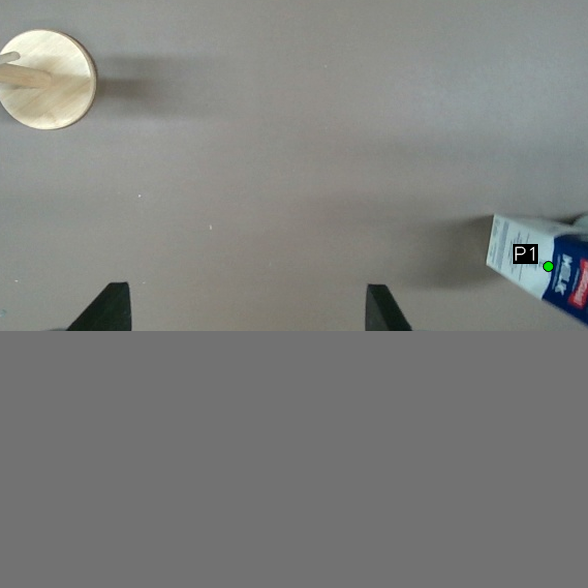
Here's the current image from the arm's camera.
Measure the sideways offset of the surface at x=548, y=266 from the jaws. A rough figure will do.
To be in line with the surface at x=548, y=266, the fingertips should slide 0.31 m to the right.
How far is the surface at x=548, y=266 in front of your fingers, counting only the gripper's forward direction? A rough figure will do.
Counting only the direction the gripper points, the surface at x=548, y=266 is ahead of the jaw tips by 0.26 m.
